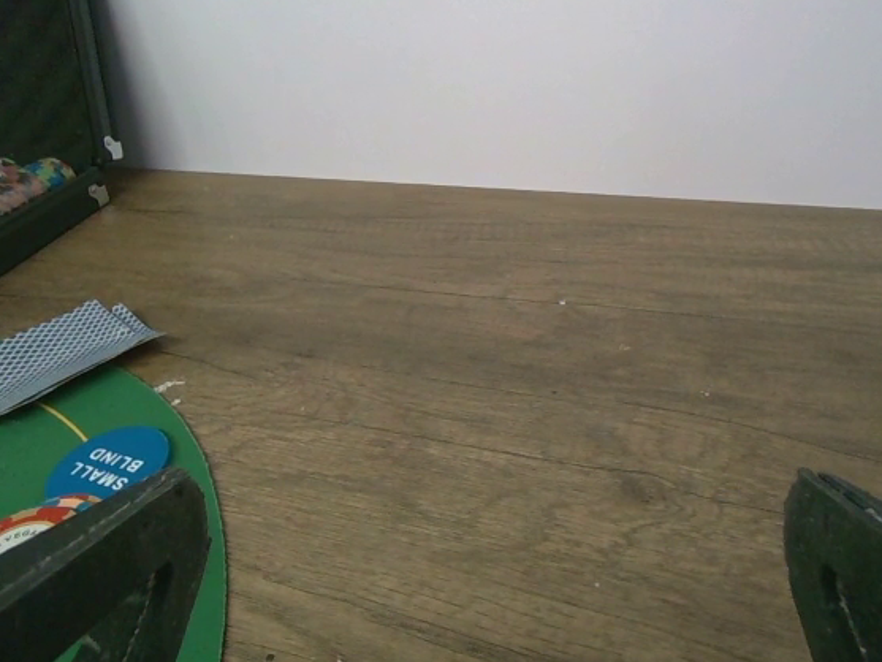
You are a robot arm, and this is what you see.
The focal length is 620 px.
Counting only the direction the gripper points, the blue disc is ahead of the jaw tips by 5.4 inches.
The blue disc is positioned to the gripper's left.
